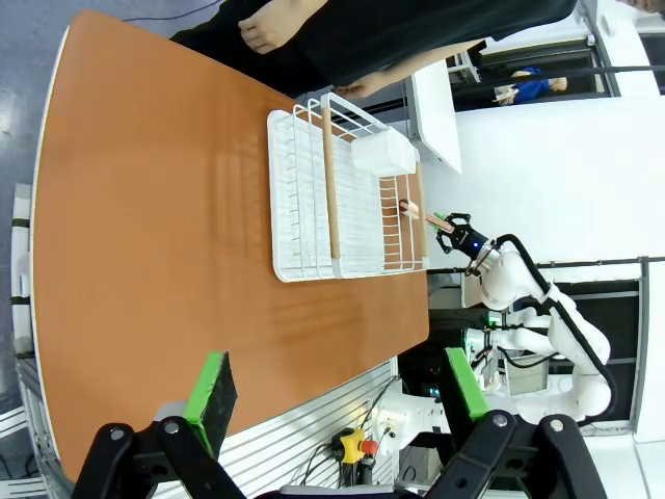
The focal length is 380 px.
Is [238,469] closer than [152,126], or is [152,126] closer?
[152,126]

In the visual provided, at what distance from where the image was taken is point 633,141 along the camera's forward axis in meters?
1.858

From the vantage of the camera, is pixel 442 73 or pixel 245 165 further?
pixel 442 73

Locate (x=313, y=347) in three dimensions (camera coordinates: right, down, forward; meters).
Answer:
(-0.035, 0.173, 0.689)

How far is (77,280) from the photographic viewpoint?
0.338m

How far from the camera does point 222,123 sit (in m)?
0.540

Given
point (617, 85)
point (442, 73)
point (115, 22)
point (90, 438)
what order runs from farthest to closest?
point (617, 85)
point (442, 73)
point (115, 22)
point (90, 438)

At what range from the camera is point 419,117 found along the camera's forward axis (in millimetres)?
1327

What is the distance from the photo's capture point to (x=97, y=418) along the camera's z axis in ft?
1.097

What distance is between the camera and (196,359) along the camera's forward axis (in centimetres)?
46.8

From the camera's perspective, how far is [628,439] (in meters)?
2.235

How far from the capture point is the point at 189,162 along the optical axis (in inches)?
19.02

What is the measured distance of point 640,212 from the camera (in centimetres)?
189.0

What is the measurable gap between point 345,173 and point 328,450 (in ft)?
2.235

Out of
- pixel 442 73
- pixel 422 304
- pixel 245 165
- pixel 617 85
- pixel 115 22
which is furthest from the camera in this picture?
pixel 617 85

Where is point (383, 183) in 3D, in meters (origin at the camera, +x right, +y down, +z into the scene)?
(0.144, -0.199, 1.029)

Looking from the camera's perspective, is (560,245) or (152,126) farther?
(560,245)

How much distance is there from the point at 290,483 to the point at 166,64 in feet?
2.714

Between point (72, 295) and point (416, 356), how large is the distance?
2.046 m

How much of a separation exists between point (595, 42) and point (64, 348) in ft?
12.766

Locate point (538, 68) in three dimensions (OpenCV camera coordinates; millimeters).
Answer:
(1828, -1654, 2697)

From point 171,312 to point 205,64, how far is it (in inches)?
14.65

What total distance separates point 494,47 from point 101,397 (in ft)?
12.027
